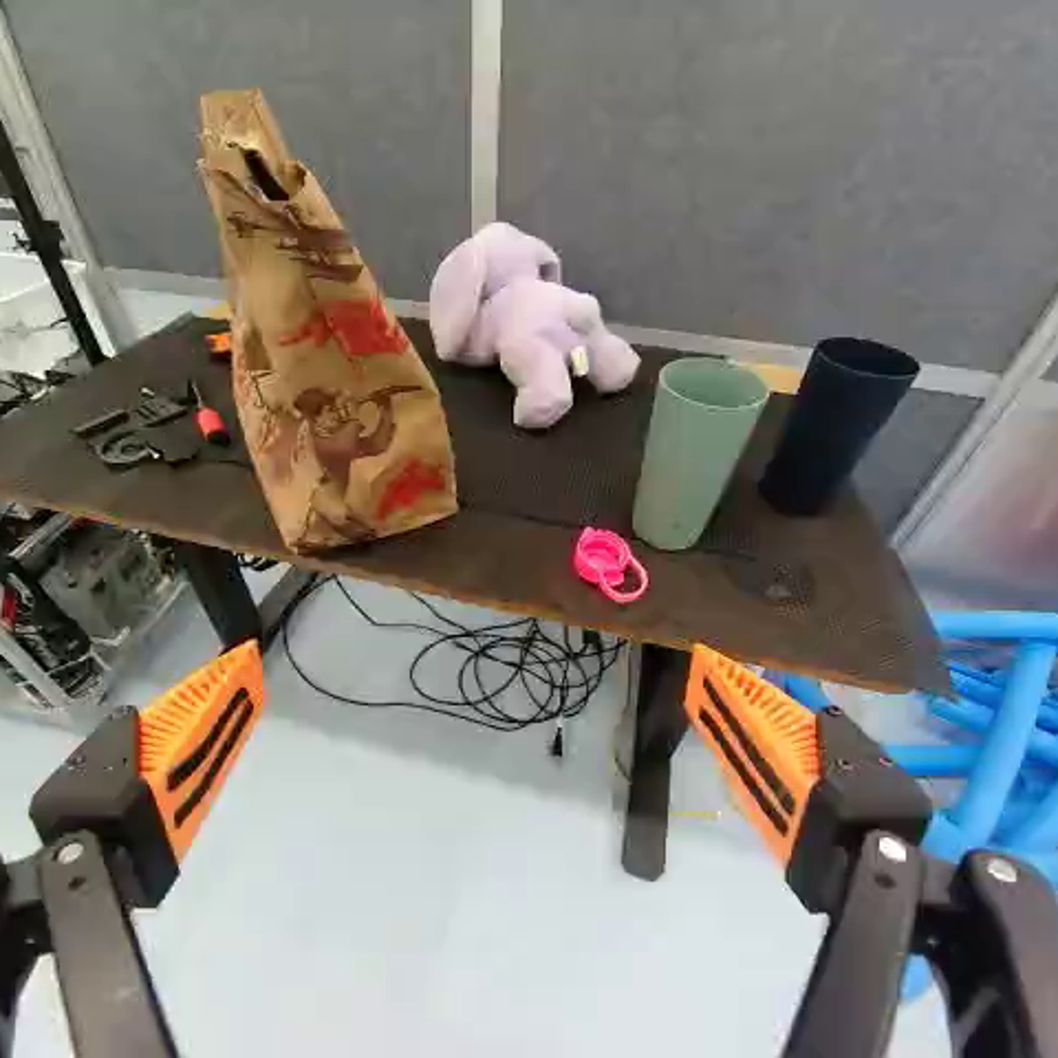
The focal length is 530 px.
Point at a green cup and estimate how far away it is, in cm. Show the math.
Location: (693, 479)
Opposite edges: (641, 537), (725, 362)
Size in pixels = √((725 − 641)² + (537 − 362)²) = 194 px
Real size ≈ 18.2 cm
Depth = focal length × real size ÷ size in pixels = 530 × 18.2 ÷ 194 = 49.7 cm
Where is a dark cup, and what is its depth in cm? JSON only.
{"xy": [856, 384], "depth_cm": 48.0}
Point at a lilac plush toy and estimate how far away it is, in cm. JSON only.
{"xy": [503, 307], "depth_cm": 72.4}
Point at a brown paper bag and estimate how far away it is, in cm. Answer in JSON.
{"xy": [336, 395], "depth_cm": 42.1}
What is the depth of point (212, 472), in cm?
62.4
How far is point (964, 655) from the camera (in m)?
1.143
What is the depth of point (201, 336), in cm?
90.4
